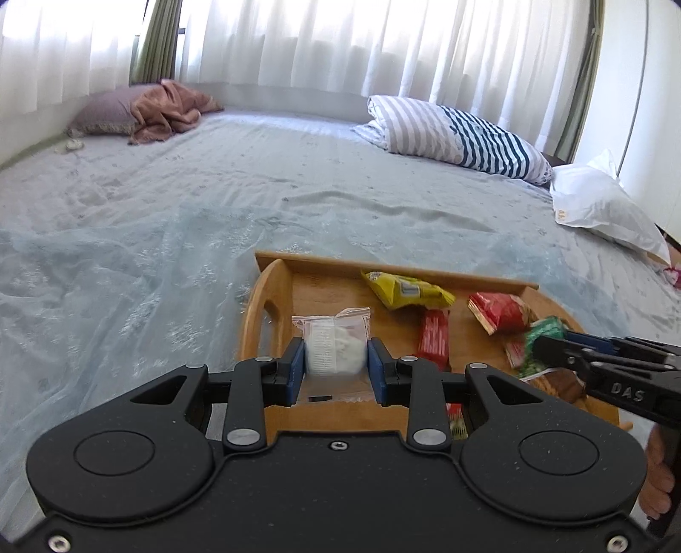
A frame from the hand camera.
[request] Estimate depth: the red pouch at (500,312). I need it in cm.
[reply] 28.8 cm.
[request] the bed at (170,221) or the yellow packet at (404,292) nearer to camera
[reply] The yellow packet.
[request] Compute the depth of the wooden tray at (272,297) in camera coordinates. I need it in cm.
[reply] 26.4 cm.
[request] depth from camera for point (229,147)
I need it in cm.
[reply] 74.7 cm.
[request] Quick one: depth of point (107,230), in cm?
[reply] 32.1 cm.
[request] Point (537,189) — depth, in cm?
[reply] 111.6 cm.
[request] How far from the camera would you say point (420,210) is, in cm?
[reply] 56.4 cm.
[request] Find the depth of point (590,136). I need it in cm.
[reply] 121.6 cm.
